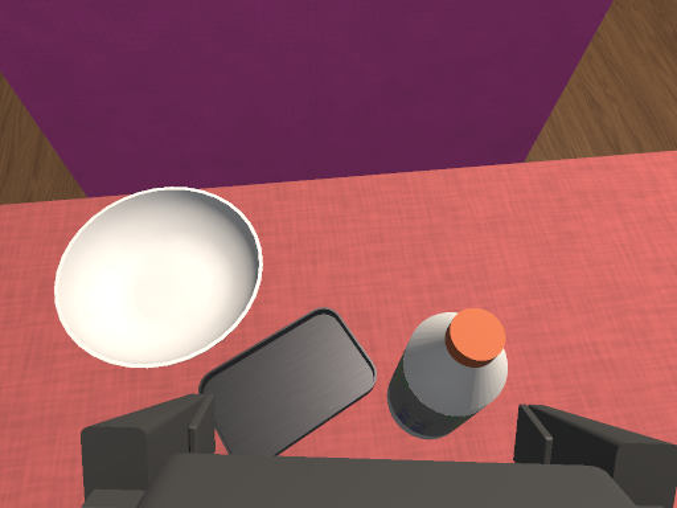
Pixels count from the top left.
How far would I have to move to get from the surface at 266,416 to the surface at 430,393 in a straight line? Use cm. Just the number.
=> 15.0
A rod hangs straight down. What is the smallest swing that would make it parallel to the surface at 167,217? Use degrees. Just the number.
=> 46
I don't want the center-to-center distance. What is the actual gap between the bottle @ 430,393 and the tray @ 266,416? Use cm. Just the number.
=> 1.1
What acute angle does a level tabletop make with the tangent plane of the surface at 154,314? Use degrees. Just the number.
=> 0
